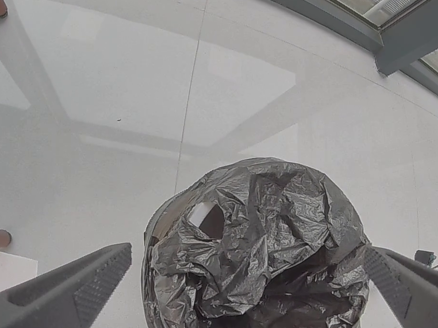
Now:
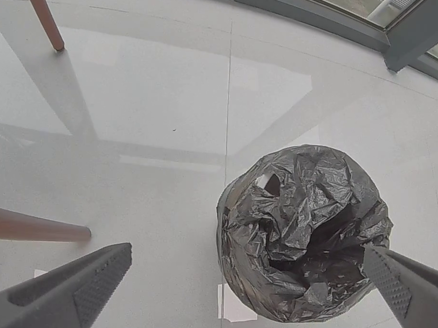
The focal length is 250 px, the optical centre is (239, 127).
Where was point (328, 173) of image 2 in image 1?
[299, 201]
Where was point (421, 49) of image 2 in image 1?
[414, 55]
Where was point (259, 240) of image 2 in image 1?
[185, 300]
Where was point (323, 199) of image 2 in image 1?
[288, 237]
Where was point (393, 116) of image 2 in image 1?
[380, 124]
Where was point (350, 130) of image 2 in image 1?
[331, 136]
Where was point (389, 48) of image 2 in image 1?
[382, 49]
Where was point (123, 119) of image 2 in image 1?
[60, 103]
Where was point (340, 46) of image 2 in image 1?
[329, 40]
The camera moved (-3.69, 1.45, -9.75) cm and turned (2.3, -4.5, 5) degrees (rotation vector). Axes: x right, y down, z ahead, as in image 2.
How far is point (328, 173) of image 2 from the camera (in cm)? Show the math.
Same point in image 1: (299, 201)
Lens distortion: too large to triangulate
Depth ≈ 32.3 cm
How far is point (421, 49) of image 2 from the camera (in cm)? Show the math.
Same point in image 1: (414, 55)
Lens distortion: too large to triangulate
Depth ≈ 74.9 cm
